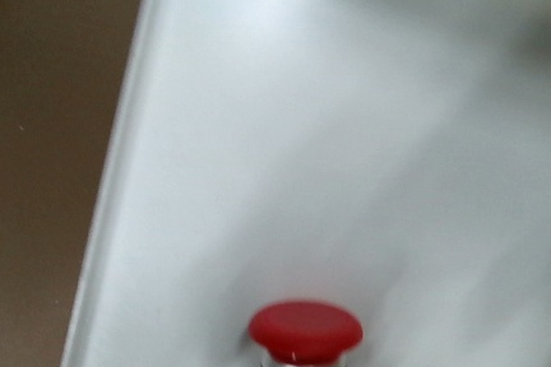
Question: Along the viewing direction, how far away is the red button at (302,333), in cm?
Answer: Looks like 22.2 cm.

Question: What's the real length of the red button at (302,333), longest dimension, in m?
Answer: 0.052 m or so.

